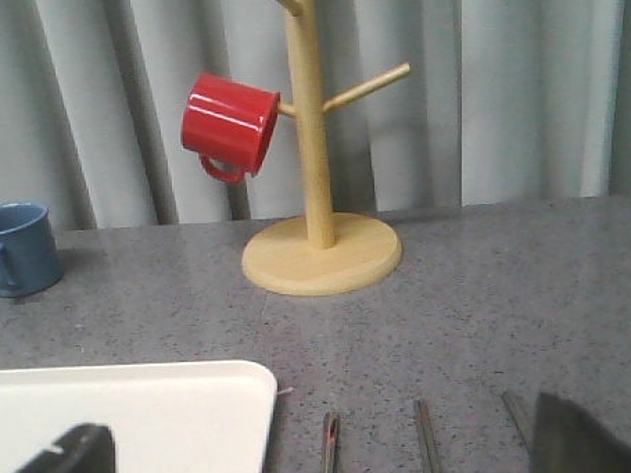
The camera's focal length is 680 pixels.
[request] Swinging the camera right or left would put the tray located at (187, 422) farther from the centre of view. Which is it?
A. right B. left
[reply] A
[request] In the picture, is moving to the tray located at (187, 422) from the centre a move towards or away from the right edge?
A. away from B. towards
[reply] A
